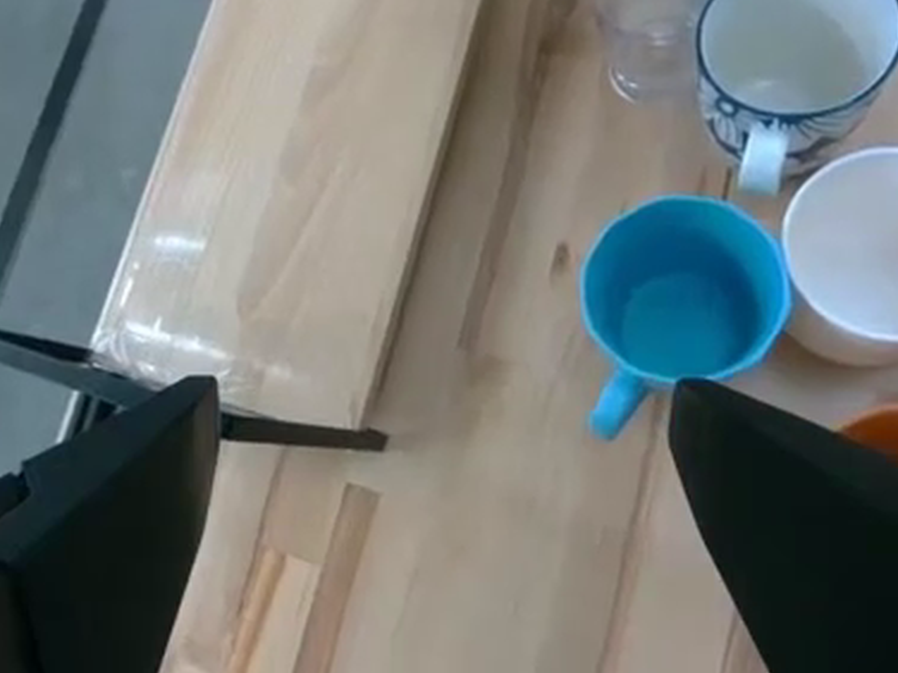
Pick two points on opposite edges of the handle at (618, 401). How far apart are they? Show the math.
True span ≈ 3.4 cm
Opposite edges: (597, 436), (634, 375)
Span in the image = sqrt((634 - 597)^2 + (436 - 375)^2) = 71 px
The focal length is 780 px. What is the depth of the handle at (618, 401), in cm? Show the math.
Distance from the camera = focal length * true span / span in the image = 780 * 3.4 / 71 = 37.4 cm
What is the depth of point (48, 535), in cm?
6.3
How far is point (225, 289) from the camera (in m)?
0.49
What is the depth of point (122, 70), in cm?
182.0
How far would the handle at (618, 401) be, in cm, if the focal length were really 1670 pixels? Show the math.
Distance from the camera = focal length * true span / span in the image = 1670 * 3.4 / 71 = 80.0 cm
